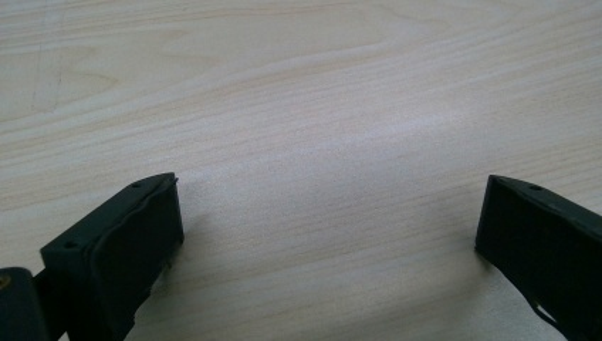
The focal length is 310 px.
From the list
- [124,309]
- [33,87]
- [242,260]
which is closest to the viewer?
[124,309]

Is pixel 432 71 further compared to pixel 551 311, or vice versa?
pixel 432 71

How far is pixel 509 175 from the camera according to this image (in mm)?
112

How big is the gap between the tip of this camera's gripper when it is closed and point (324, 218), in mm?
11

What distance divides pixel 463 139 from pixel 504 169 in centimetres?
1.8

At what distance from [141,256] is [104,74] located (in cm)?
9.8

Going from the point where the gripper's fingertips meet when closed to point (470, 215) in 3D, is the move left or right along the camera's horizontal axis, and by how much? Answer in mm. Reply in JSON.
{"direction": "right", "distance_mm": 50}

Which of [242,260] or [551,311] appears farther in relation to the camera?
[242,260]

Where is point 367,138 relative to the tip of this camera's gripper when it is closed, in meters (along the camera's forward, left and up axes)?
(0.004, -0.015, 0.020)

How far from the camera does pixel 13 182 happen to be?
0.368ft

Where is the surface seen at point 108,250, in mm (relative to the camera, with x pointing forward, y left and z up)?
(60, 38, -16)

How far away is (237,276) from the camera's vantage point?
10.0cm

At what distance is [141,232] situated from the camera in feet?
0.231

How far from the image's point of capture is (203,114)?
121 mm

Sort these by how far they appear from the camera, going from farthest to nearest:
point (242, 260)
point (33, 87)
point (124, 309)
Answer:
point (33, 87) → point (242, 260) → point (124, 309)

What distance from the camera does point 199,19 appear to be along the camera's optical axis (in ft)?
0.477

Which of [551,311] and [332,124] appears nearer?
[551,311]

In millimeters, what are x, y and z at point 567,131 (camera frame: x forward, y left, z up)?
(116, -101, 15)

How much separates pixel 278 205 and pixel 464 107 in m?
0.083

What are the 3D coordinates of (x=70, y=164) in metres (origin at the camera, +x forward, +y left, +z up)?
(0.115, 0.087, 0.003)

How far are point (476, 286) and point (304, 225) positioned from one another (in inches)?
2.31

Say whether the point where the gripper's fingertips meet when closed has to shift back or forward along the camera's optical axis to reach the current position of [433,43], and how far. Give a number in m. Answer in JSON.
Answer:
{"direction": "forward", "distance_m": 0.024}

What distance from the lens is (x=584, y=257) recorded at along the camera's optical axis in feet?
0.200

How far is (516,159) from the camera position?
11.2cm

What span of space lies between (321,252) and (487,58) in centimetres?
11.1

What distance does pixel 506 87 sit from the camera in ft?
0.414

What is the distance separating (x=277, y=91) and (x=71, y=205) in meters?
0.086
